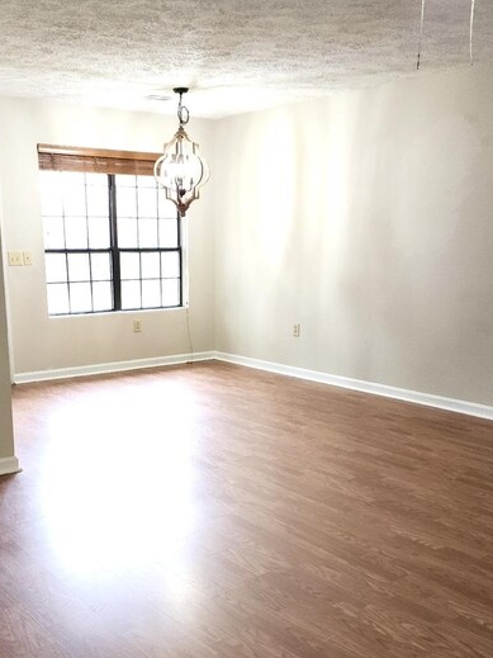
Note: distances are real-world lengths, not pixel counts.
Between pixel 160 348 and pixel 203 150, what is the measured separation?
2.08 m

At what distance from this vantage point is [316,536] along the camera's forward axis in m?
2.90

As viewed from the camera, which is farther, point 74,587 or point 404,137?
point 404,137

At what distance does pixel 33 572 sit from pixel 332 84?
14.3ft

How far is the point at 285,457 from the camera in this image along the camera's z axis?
400 centimetres

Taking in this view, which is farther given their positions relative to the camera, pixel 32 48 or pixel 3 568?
pixel 32 48

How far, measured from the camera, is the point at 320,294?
6.20 metres

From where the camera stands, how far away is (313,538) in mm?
2883

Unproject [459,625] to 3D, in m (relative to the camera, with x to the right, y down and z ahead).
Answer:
(0.73, 1.02, 2.24)

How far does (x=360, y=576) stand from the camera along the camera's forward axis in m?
2.56

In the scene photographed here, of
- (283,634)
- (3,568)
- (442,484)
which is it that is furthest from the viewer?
(442,484)

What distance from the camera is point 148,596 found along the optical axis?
2359mm

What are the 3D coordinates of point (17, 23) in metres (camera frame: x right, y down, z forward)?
(-1.22, -1.61, 3.61)

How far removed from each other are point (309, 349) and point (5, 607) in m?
4.41

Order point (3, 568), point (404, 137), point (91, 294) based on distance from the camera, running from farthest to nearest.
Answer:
point (91, 294)
point (404, 137)
point (3, 568)

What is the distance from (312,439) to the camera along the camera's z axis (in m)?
4.37

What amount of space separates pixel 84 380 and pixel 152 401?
107 cm

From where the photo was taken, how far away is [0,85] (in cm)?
521

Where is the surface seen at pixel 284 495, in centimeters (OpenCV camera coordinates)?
(20, 86, 338)

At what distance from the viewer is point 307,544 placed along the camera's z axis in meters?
2.82

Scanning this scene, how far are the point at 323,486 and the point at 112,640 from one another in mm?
1682

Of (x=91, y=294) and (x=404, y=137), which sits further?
(x=91, y=294)

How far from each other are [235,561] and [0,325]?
6.18ft
